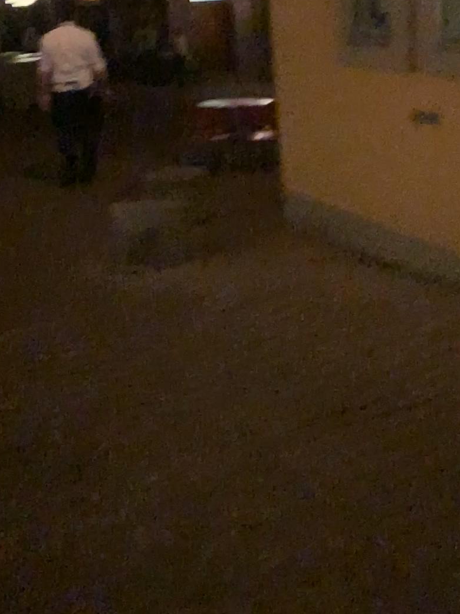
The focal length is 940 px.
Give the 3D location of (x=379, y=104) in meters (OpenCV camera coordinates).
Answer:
(0.76, -1.03, 4.71)

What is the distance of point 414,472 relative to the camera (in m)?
3.07

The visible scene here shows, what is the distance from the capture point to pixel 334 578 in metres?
2.56

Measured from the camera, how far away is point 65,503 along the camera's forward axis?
303 cm

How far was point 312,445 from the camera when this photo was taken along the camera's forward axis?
331 cm

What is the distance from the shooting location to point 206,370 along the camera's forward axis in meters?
4.06

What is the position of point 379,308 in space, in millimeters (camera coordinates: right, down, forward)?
(726, 7, 4567)

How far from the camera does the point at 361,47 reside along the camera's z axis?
15.2 ft

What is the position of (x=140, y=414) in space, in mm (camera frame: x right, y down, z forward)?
(-341, 408, 3661)

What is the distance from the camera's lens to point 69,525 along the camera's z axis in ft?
9.52

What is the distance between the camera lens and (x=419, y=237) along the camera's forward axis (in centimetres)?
473

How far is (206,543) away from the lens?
9.08ft
